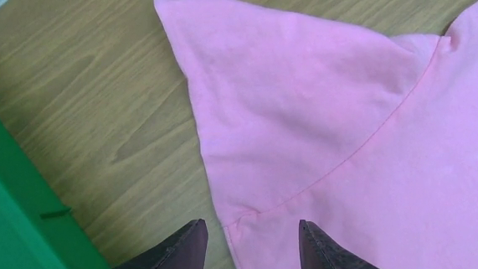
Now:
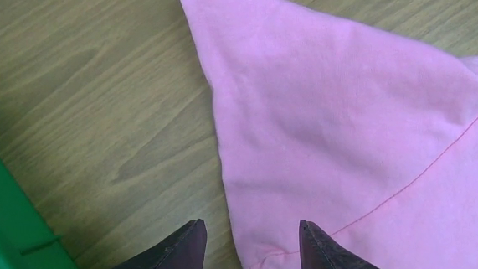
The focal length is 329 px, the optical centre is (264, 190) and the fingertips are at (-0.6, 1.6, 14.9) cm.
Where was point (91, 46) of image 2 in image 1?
[90, 53]
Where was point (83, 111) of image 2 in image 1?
[86, 106]
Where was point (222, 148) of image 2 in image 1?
[199, 128]
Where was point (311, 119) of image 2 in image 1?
[270, 97]
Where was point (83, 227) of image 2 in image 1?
[90, 202]
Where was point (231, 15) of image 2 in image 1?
[197, 17]
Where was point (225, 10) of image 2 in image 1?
[192, 13]
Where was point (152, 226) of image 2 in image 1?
[146, 197]
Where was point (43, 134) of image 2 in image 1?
[54, 127]
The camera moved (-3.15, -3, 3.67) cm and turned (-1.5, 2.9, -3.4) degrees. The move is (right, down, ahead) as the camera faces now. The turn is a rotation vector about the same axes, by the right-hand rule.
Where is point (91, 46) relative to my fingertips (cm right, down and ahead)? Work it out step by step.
Same point in image 1: (90, 53)
Lens distortion: small, but the point shifts too little to triangulate reliably
Depth by eye ≈ 20.0 cm
Right of the camera ≈ -10.7 cm
Down from the camera ≈ -8.9 cm
Offset = (right, down, depth) - fingertips = (-10.7, -8.9, 20.0) - (-0.6, 1.6, 14.9) = (-10.1, -10.5, 5.1) cm
Between the fingers? no
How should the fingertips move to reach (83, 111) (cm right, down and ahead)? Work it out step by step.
Same point in image 1: (86, 106)
Lens distortion: small
With the camera's turn undone = (86, 106) rotated by (1.5, -2.9, 3.4) degrees = (68, 83)
Shift in y = 83 - 111 = -28 px
Pixels from centre = 83 - 190 = -107 px
Depth = (focal length * move down - pixels from centre * move ahead) / shift = (329 * (-3) - (-107) * 3.67) / (-28) = (-987 - (-392.69)) / (-28) = -594.31 / (-28) = 21.2 cm
Right of the camera = (x - centre x) * depth / focal length = (83 - 264) * 21.2 / 329 = -11.7 cm
Down from the camera = (y - centre y) * depth / focal length = (111 - 190) * 21.2 / 329 = -5.1 cm
Offset = (right, down, depth) - fingertips = (-11.7, -5.1, 21.2) - (-0.6, 1.6, 14.9) = (-11.1, -6.7, 6.3) cm
Between the fingers? no
